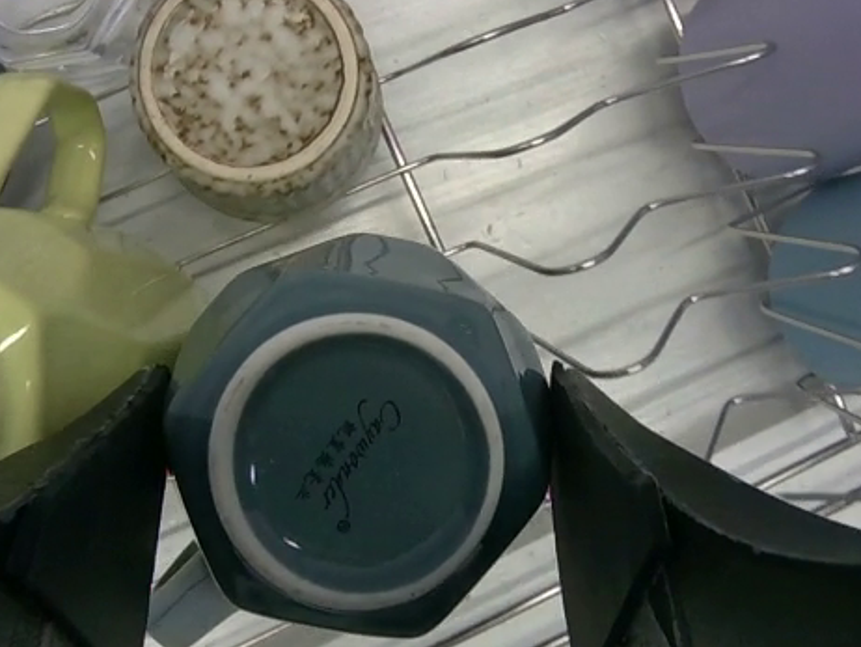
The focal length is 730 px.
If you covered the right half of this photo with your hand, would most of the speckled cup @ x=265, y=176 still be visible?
yes

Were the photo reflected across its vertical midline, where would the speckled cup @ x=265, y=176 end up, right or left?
right

